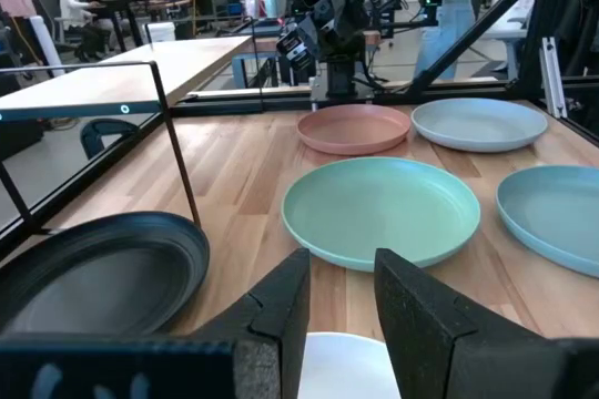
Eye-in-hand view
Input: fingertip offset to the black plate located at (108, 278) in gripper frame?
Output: Left 206 mm; down 128 mm; forward 196 mm.
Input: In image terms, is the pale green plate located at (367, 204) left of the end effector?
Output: No.
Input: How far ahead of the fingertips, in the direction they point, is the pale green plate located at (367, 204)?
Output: 301 mm.
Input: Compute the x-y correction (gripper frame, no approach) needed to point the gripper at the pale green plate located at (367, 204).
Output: Right 52 mm; down 91 mm.
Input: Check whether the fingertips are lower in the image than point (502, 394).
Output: No.
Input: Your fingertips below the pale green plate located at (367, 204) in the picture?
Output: Yes.
